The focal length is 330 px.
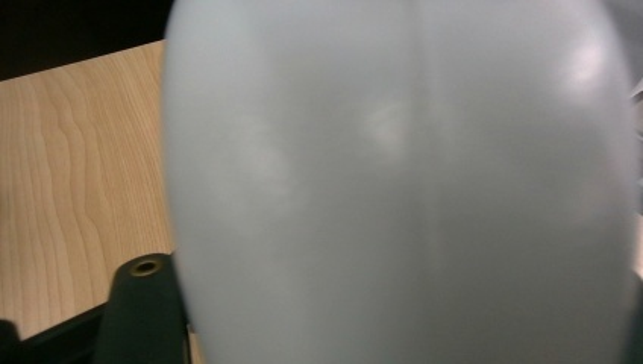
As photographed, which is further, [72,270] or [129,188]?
[129,188]

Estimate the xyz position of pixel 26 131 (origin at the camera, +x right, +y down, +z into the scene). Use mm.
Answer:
(-296, -51, 329)

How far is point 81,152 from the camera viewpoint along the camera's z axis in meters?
0.308

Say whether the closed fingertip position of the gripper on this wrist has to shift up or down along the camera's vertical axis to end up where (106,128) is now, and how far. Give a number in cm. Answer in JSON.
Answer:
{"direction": "up", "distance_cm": 6.0}

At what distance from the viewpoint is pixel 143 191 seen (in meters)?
0.276

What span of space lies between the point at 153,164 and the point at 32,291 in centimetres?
12.4

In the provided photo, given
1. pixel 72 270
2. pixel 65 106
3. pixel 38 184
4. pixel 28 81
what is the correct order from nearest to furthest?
pixel 72 270 < pixel 38 184 < pixel 65 106 < pixel 28 81

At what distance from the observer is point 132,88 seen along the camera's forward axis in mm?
372

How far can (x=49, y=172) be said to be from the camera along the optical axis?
0.293 m

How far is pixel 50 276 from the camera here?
0.753 feet

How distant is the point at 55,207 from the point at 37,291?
0.075m

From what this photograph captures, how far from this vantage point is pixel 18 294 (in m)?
0.222

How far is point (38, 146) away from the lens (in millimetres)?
314

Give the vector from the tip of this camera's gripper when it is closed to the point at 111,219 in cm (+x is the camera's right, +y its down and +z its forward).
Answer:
(-17.5, 2.3, 14.7)

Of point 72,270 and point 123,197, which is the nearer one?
point 72,270

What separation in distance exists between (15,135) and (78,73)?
0.110 m

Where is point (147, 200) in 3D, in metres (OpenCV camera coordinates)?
(-0.142, 0.016, 0.270)

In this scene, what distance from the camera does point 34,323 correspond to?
20.9 centimetres

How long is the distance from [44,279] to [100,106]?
0.650ft

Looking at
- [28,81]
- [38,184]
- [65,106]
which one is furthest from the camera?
[28,81]

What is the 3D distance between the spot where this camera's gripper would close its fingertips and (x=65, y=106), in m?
0.382

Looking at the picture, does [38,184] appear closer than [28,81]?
Yes

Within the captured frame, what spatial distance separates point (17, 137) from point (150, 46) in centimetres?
18.9

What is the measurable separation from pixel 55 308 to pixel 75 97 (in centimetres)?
25.1

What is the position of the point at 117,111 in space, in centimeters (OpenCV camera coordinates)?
(-21.5, -7.4, 34.6)

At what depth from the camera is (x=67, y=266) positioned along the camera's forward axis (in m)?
0.235
